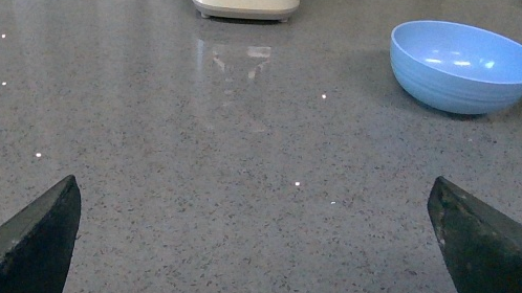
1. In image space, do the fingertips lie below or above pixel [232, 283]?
Above
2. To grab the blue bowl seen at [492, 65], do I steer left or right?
Right
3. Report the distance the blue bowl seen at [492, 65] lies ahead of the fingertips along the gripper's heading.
12.6 in
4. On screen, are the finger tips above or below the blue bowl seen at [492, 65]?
Below
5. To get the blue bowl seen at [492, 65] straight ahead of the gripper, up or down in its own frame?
Down
